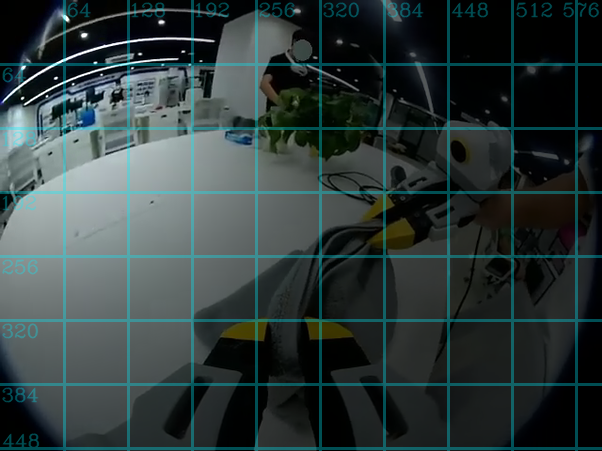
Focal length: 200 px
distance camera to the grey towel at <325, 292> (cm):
15
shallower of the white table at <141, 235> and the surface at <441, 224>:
surface at <441, 224>
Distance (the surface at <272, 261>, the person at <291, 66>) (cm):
163
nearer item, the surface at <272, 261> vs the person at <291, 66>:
surface at <272, 261>
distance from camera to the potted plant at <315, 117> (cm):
56
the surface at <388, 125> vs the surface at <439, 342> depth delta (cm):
479
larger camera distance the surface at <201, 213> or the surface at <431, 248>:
surface at <431, 248>
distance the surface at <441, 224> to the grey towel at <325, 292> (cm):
14
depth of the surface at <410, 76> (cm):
320
